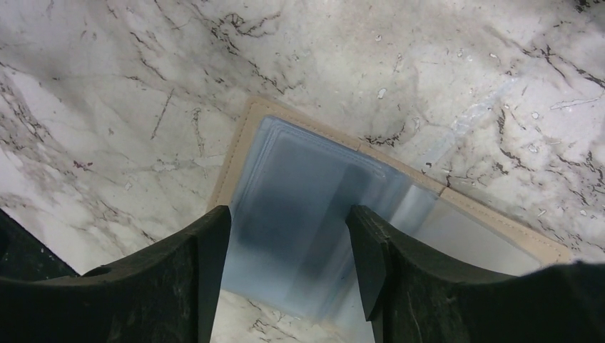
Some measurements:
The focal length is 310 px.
nearer item, the surface at (407, 290) vs the surface at (554, 196) - the surface at (407, 290)
the surface at (406, 276)–the surface at (554, 196) distance - 10.7 centimeters
distance between the surface at (369, 292) and the surface at (407, 290) - 4.3 centimeters
the surface at (555, 96) depth - 12.6 centimeters
distance between the surface at (561, 184) and the surface at (576, 151) - 1.5 centimeters
the surface at (561, 184) z distance from camera - 13.4 centimeters
